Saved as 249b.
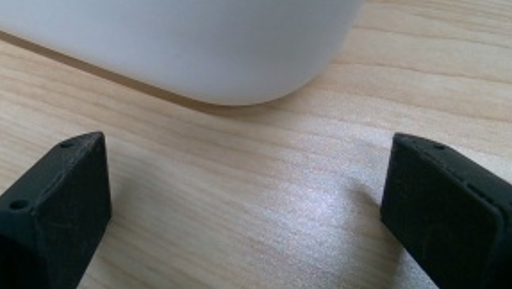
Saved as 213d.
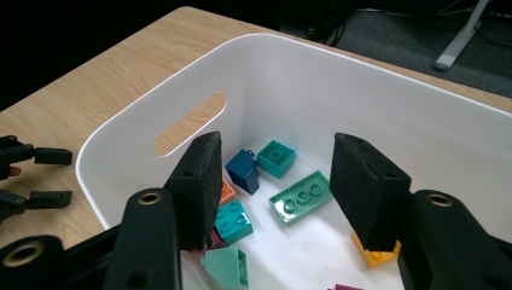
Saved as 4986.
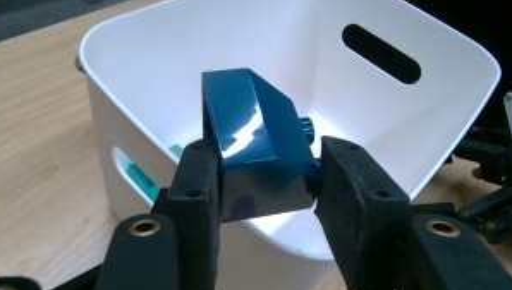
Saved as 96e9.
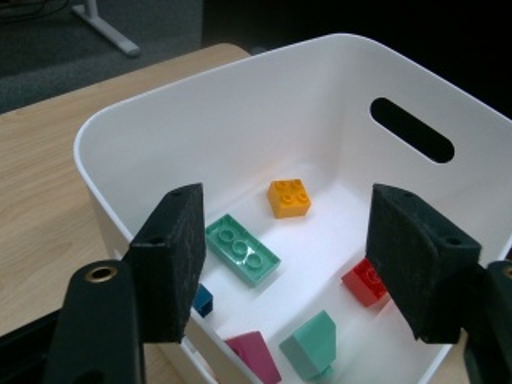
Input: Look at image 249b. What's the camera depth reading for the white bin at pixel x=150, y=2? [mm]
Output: 80
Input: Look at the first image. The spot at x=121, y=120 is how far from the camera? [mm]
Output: 113
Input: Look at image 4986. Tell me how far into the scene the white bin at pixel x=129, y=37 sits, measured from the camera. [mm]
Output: 222
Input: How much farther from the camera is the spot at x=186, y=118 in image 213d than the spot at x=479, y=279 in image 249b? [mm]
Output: 323
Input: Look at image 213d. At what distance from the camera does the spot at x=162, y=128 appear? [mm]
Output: 215
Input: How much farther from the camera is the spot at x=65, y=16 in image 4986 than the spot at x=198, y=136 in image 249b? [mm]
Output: 1335
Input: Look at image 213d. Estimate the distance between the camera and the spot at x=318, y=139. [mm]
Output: 266
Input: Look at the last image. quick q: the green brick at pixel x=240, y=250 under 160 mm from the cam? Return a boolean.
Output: false
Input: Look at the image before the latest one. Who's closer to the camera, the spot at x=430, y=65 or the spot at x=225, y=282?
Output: spot at x=225, y=282
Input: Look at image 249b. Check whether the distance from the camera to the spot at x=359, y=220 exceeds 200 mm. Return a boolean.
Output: false
